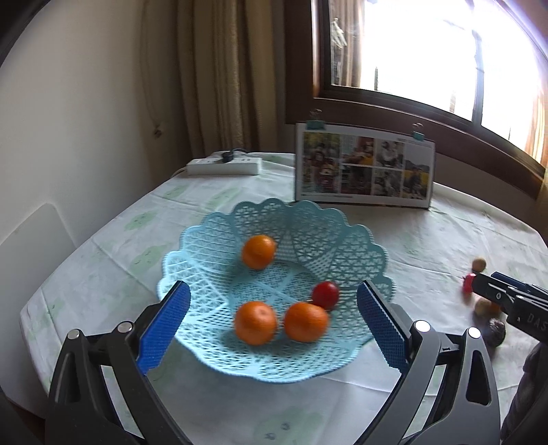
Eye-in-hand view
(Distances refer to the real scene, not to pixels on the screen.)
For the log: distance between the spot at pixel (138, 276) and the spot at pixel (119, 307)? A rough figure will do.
approximately 2 inches

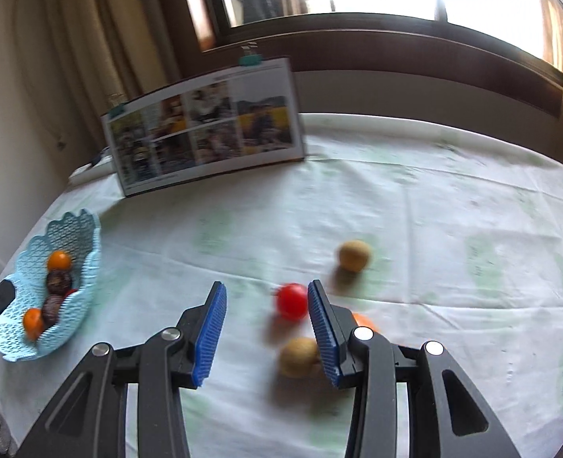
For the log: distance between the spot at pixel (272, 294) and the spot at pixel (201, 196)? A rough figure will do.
approximately 7 inches

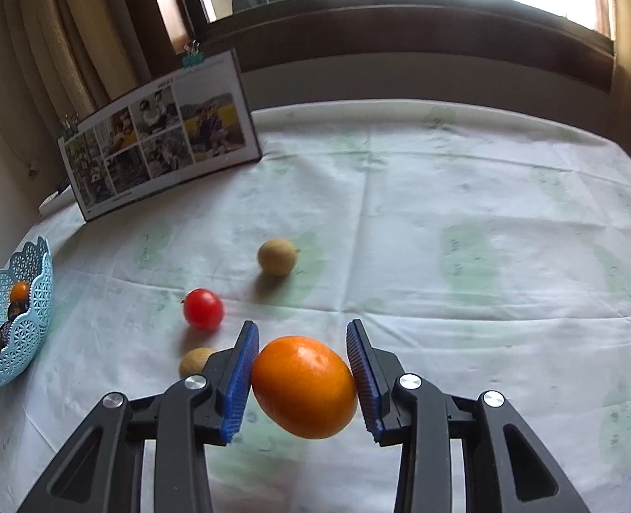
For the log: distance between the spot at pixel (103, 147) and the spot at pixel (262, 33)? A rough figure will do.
approximately 18 inches

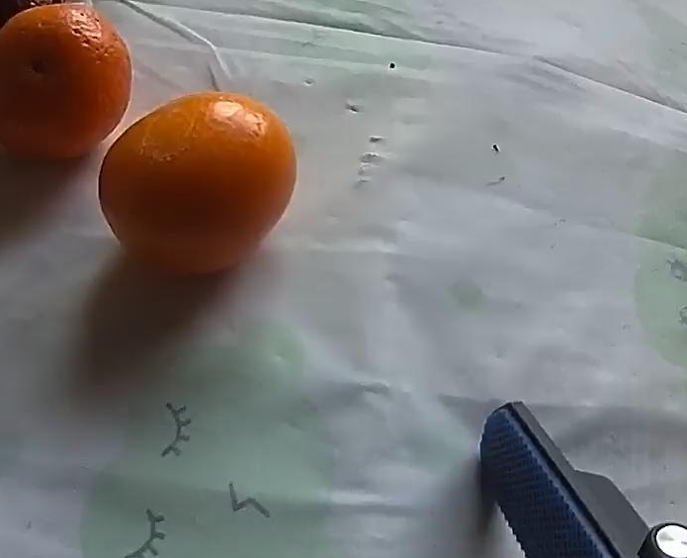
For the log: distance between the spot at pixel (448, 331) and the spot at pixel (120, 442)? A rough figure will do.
approximately 3 inches

